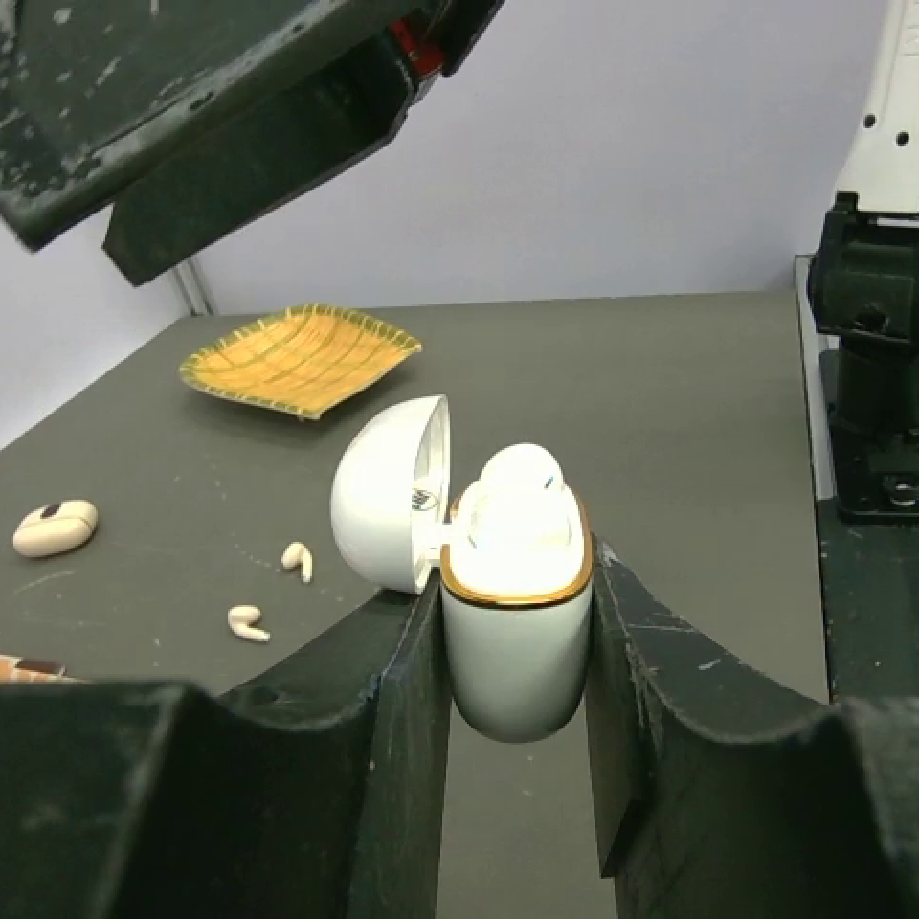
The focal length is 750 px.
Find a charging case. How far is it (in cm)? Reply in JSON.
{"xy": [517, 598], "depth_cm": 10.2}
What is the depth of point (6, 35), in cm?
9.9
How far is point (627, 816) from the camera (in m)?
0.079
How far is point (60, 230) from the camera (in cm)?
10.7
